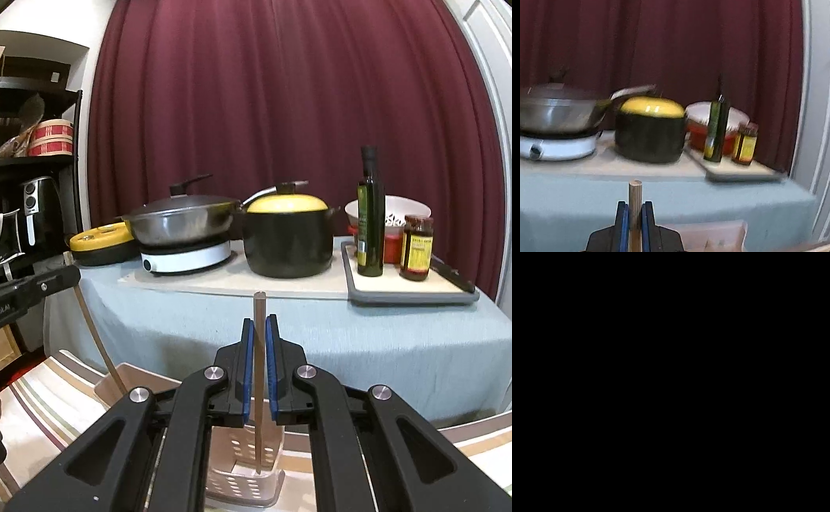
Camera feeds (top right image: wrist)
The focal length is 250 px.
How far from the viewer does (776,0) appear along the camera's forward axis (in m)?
1.01

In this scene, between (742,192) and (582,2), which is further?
(582,2)

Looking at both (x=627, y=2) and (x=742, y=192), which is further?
(x=627, y=2)

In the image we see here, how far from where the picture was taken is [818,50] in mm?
1077

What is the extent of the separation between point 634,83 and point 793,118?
2.402 ft

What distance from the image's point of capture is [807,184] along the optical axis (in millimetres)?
1103

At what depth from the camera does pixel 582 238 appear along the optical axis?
496 millimetres

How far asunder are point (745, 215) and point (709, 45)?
75.1 cm

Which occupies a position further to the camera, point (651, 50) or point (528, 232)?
point (651, 50)

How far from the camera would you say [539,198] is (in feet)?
1.58

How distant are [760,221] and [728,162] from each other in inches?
8.53

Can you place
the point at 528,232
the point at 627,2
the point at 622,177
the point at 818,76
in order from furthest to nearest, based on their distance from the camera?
1. the point at 818,76
2. the point at 627,2
3. the point at 622,177
4. the point at 528,232

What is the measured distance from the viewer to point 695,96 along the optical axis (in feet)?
3.66

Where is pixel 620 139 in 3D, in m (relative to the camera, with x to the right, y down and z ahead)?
(-0.157, 0.039, 0.721)

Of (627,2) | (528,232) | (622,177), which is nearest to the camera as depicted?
(528,232)

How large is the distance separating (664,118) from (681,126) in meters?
0.07

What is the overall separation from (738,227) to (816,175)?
2.885ft

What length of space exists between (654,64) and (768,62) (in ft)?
1.72

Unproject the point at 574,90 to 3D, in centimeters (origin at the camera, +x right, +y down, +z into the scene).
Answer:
(-26.9, -10.0, 64.2)

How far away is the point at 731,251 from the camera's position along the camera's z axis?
0.32m

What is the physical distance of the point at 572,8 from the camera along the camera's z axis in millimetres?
894

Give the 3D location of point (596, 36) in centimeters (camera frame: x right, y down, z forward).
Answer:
(-31.2, -37.3, 96.1)

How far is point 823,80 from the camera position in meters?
1.05
